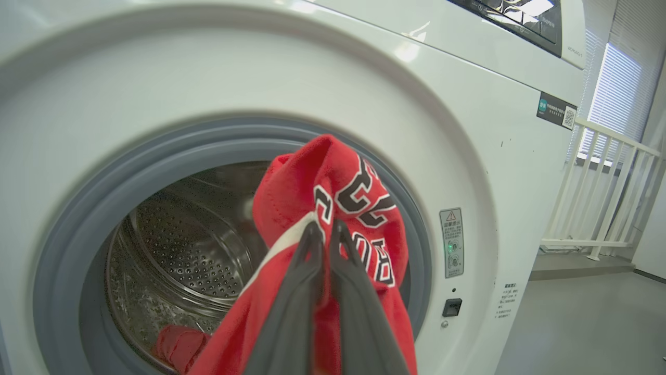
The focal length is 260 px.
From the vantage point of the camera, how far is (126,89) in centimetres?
13.6

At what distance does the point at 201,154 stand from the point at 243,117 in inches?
1.36

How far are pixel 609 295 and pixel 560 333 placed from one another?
2.017 ft

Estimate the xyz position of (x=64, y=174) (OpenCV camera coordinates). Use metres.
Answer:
(-0.148, -0.004, 0.134)

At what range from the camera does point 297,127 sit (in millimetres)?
170

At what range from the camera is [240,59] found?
15.2 cm

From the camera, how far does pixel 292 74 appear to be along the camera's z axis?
0.535 feet

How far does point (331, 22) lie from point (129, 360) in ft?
1.10

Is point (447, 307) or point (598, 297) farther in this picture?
point (598, 297)

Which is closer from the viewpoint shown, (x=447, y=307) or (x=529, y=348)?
(x=447, y=307)

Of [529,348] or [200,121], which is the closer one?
[200,121]

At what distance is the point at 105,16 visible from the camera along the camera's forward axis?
0.393 feet

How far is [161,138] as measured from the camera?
5.83 inches

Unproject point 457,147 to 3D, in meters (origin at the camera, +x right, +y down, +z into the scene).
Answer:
(0.108, -0.029, 0.216)

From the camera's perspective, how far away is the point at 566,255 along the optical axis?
145.6 cm

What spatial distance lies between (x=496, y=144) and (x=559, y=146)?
0.10 metres

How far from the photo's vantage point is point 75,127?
0.13 m

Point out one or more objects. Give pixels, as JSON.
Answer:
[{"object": "jersey", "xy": [323, 177]}, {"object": "steel drum", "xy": [197, 249]}]
